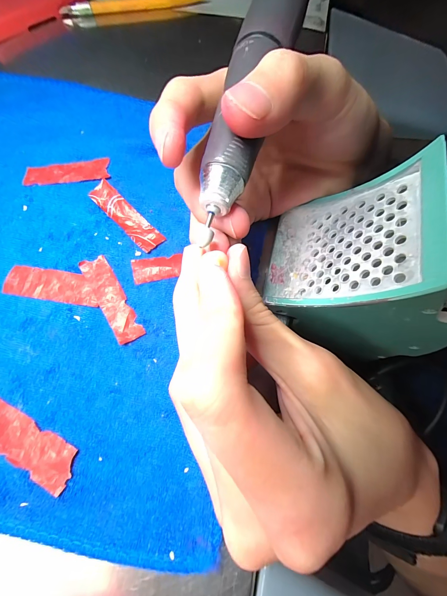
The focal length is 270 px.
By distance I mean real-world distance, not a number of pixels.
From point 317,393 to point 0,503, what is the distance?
15.4cm

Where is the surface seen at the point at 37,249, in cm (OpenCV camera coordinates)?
(-11.9, -3.1, 17.0)

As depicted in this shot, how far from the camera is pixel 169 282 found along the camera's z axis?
0.546 ft

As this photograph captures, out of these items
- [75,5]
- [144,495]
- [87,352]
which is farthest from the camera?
[75,5]

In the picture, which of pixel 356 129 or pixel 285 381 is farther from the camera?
pixel 356 129

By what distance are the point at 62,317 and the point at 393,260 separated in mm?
179

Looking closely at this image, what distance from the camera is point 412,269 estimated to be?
0.115 metres

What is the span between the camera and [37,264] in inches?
6.55

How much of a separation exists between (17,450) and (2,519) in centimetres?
2.9

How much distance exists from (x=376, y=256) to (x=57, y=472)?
18.8 cm

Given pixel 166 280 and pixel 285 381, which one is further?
pixel 166 280

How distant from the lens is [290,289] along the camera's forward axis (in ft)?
0.529

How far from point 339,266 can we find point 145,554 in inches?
6.62

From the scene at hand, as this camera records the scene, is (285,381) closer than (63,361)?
Yes

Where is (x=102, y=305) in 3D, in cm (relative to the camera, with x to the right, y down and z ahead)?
(-7.2, 0.5, 15.8)

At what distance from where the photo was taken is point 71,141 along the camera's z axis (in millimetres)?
196

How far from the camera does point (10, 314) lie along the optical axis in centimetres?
15.6

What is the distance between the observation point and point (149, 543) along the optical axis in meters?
0.123

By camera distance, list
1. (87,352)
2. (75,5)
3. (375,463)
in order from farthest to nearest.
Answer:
(75,5) → (87,352) → (375,463)

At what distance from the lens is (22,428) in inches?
5.34

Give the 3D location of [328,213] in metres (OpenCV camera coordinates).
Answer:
(0.065, -0.053, 0.166)

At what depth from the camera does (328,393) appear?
10.1 cm

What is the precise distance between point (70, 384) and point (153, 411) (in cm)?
4.8
